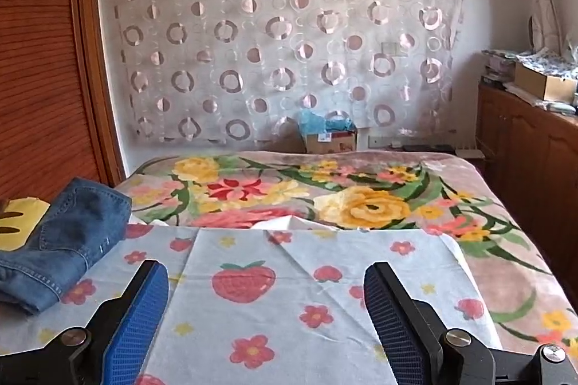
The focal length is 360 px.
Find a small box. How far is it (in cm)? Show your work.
Position in the image: (324, 144)
Opposite edges: (304, 145), (356, 140)
Apparent size = sqrt((356 - 304)**2 + (145 - 140)**2) = 52 px
Actual size ~ 30.2 cm
Distance = focal length * actual size / apparent size = 360 * 30.2 / 52 = 209.1 cm
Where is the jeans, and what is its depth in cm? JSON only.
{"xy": [85, 221], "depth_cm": 34.2}
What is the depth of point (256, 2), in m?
1.998
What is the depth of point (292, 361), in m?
0.222
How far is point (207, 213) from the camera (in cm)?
117.9
